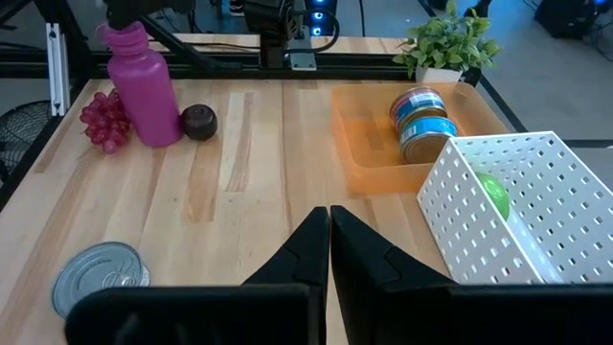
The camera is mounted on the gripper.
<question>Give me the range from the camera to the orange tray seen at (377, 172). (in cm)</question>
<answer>40.8</answer>
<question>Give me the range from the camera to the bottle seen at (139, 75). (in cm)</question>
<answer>40.1</answer>
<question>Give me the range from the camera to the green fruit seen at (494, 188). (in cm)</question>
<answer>37.1</answer>
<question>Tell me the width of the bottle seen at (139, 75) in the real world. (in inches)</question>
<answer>2.8</answer>
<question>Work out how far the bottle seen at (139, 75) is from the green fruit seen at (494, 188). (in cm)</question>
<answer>46.6</answer>
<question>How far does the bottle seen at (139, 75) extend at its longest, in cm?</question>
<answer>17.3</answer>
